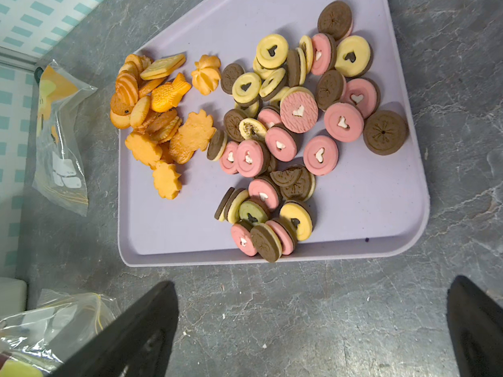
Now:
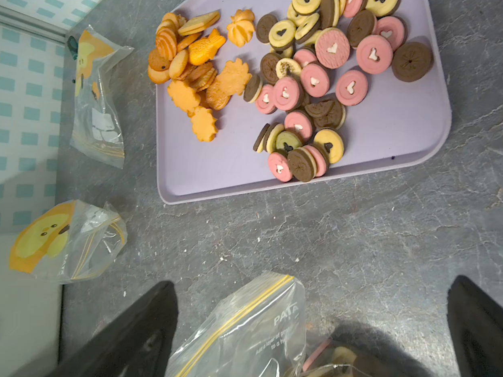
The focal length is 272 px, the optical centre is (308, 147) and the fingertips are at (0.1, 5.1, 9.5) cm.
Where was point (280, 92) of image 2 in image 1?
[243, 157]
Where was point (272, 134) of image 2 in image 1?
[234, 203]
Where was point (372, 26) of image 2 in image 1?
[341, 90]
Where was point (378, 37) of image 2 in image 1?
[347, 105]
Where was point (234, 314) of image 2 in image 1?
out of view
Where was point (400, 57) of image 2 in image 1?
[372, 127]
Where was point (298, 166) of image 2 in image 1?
[261, 245]
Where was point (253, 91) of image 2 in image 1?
[216, 148]
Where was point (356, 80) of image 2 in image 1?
[325, 148]
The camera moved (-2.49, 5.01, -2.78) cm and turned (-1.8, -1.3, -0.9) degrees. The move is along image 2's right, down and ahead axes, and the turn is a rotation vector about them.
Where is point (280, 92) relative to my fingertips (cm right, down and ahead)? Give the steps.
Match in image 1: (243, 157)
Lens distortion: small, but non-square pixels can throw off triangulation
Depth by eye ≈ 27.0 cm
Right of the camera ≈ -2.7 cm
Down from the camera ≈ -5.1 cm
Offset = (right, down, depth) - fingertips = (-2.7, -5.1, 27.0) - (0.1, 5.1, 9.5) = (-2.8, -10.2, 17.5) cm
Is that point where the fingertips would close? no
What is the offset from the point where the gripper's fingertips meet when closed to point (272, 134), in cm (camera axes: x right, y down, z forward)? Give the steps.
Match in image 1: (234, 203)
Lens distortion: small, but non-square pixels can throw off triangulation
Depth by eye ≈ 27.0 cm
Right of the camera = (x - centre x) · depth / focal length = (272 - 308) · 27.0 / 272 = -3.6 cm
Down from the camera = (y - centre y) · depth / focal length = (134 - 147) · 27.0 / 272 = -1.3 cm
Offset = (right, down, depth) - fingertips = (-3.6, -1.3, 27.0) - (0.1, 5.1, 9.5) = (-3.7, -6.4, 17.5) cm
Is that point where the fingertips would close? no
